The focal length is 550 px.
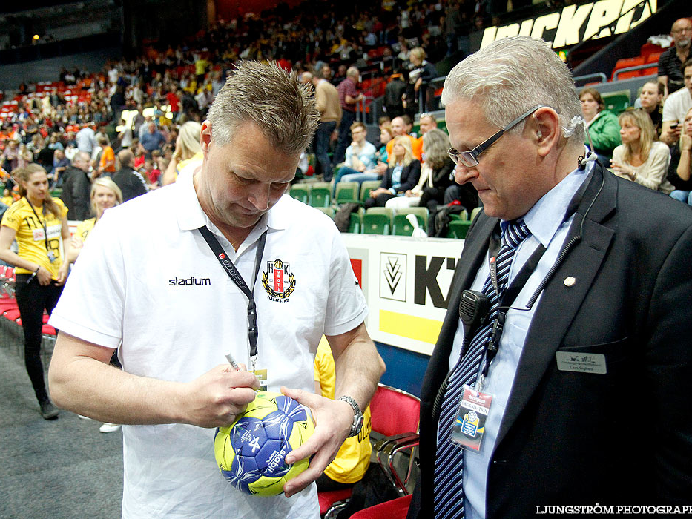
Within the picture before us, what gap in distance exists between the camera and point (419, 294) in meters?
3.61

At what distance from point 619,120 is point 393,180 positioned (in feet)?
8.96

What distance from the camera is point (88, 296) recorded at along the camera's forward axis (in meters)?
1.19

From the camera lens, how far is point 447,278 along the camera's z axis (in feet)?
11.1

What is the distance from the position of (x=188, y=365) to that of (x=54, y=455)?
11.3 ft

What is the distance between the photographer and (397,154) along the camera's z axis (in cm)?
664

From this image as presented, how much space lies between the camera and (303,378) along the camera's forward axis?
1363 mm

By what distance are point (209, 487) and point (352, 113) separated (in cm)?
926

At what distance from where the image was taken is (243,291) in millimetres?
1292

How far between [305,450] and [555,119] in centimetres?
92

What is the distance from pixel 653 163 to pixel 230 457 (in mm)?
4336

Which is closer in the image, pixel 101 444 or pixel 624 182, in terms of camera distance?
pixel 624 182

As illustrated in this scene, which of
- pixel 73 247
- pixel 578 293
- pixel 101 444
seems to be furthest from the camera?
pixel 73 247

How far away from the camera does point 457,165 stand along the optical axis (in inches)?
55.7

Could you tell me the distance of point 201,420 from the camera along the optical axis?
3.55 ft

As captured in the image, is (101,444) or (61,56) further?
(61,56)

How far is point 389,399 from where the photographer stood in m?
3.07

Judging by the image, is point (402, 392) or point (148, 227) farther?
point (402, 392)

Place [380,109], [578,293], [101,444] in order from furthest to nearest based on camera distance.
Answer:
1. [380,109]
2. [101,444]
3. [578,293]

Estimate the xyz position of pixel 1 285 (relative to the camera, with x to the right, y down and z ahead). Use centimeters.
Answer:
(-482, 36, 770)

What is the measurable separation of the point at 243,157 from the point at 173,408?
54cm

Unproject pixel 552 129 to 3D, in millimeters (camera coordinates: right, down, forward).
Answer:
(481, -303, 1280)

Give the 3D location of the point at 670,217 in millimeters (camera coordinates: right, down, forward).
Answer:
(660, -85, 1116)
